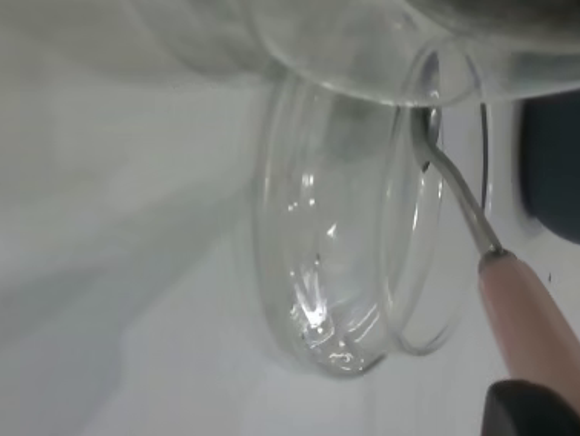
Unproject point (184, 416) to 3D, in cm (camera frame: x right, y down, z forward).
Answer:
(-2.1, 4.0, 18.7)

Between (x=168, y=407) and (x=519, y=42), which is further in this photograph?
(x=168, y=407)

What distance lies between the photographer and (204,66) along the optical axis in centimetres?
18.2

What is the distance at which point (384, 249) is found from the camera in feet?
0.881

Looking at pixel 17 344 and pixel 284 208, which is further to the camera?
pixel 284 208

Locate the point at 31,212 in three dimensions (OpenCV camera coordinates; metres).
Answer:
(-0.040, -0.001, 0.143)

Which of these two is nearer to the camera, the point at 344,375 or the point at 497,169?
the point at 344,375

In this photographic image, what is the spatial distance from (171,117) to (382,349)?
0.414ft

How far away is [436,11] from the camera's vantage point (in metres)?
0.156

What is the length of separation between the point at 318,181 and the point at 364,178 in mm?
26

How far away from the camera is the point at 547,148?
0.349m

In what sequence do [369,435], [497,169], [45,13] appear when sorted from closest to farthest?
[45,13] → [369,435] → [497,169]

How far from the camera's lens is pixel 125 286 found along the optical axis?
0.544ft

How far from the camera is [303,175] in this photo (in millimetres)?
221

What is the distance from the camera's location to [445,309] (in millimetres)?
320

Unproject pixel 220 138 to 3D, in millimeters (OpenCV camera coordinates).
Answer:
(-14, -16, 189)

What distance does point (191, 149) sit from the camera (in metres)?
0.180

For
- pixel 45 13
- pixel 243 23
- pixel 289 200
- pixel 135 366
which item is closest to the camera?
pixel 45 13

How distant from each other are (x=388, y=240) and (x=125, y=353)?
119 millimetres

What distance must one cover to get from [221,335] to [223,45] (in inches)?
2.36

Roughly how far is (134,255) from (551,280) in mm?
304

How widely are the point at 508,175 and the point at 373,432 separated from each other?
0.424 feet

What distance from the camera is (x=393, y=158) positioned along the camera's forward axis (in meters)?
0.267
